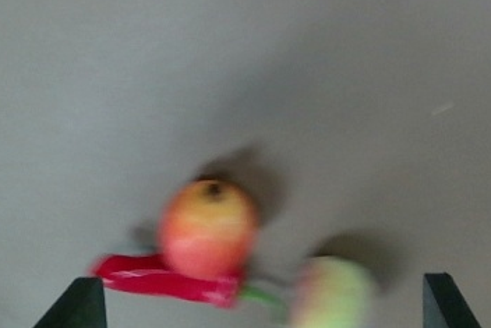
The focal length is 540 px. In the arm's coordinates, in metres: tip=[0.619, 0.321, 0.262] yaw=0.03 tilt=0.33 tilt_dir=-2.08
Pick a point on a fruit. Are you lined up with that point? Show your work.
Fruit: at (208, 224)
Going straight down, the gripper lands at: (343, 31)
Offset right in the image ≈ -0.099 m
Offset up in the image ≈ -0.148 m
Image right, in the arm's axes = (cos(yaw), sin(yaw)) = (cos(0.03), sin(0.03)) = (1.000, 0.030)
Image up, in the arm's axes = (-sin(yaw), cos(yaw)) = (-0.030, 1.000)
Move = offset right * image right + offset up * image up = -0.099 * (1.000, 0.030) + (-0.148) * (-0.030, 1.000) = (-0.095, -0.151) m
New position = tip + move = (0.619, 0.321) + (-0.095, -0.151) = (0.524, 0.170) m
Distance to move = sqrt((-0.095)^2 + (-0.151)^2) = 0.178 m
Lined up (within 0.02 m)? 0.178 >= 0.02, so no
